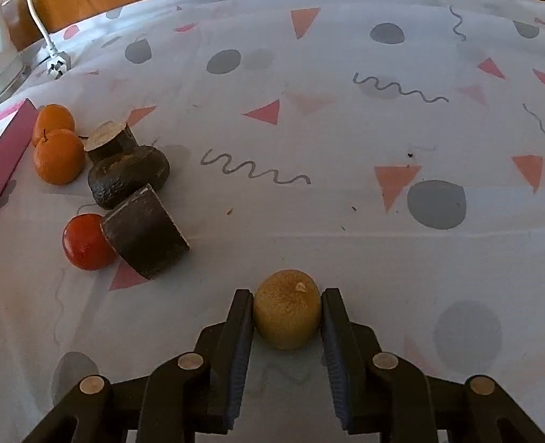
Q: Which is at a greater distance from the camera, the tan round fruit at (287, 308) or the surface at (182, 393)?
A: tan round fruit at (287, 308)
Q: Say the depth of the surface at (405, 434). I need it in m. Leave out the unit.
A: 0.053
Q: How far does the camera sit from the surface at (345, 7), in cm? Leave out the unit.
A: 22.7
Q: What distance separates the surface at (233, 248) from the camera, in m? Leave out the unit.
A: 0.148
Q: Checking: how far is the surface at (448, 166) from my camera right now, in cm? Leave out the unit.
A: 15.4
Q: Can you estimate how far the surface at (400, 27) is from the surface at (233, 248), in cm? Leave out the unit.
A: 22.8
